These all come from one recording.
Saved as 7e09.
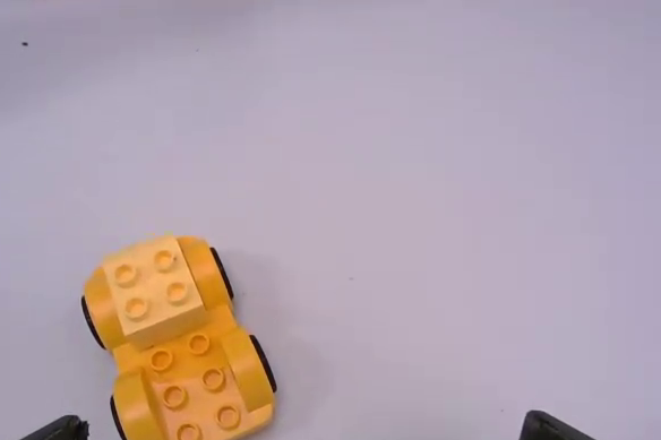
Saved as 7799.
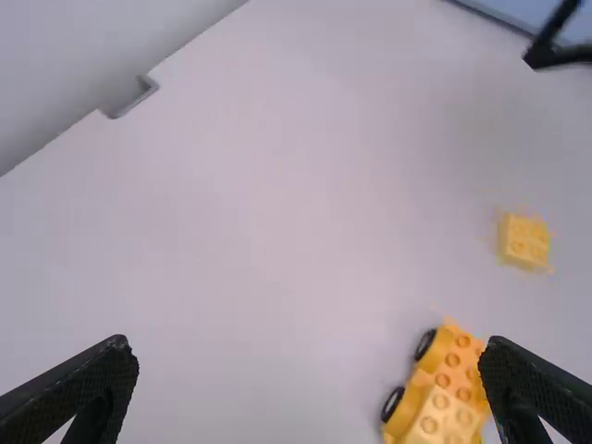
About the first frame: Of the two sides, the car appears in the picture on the left.
